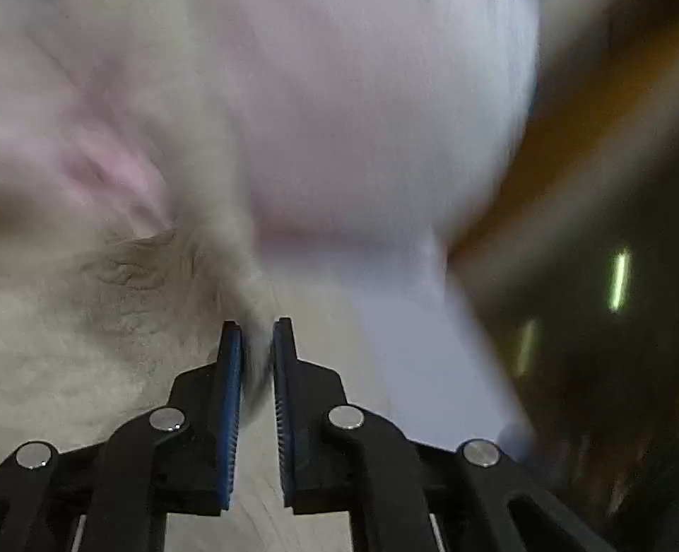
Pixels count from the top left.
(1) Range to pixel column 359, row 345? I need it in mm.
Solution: 428
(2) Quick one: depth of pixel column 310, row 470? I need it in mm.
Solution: 68
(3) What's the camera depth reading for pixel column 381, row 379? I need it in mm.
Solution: 423
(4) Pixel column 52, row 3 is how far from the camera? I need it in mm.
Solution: 125
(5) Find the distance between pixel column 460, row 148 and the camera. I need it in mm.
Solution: 351
